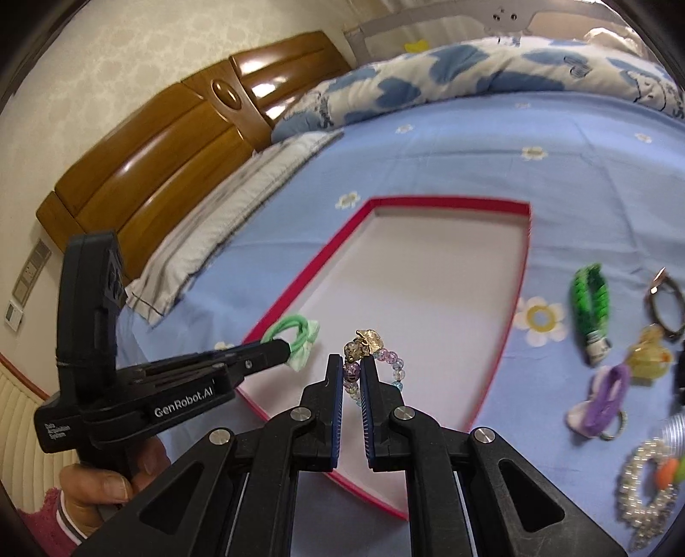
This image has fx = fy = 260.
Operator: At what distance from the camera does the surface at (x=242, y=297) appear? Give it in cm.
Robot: 35.9
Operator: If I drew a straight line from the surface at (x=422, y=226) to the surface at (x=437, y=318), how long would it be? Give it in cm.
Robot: 13.3
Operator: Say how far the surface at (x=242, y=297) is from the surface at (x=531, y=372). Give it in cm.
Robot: 35.4
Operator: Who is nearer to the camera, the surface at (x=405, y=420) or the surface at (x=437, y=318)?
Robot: surface at (x=405, y=420)
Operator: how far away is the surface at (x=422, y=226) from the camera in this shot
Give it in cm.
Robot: 29.6
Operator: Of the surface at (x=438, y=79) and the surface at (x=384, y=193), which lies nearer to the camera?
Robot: surface at (x=384, y=193)
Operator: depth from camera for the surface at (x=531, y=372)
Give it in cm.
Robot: 14.4
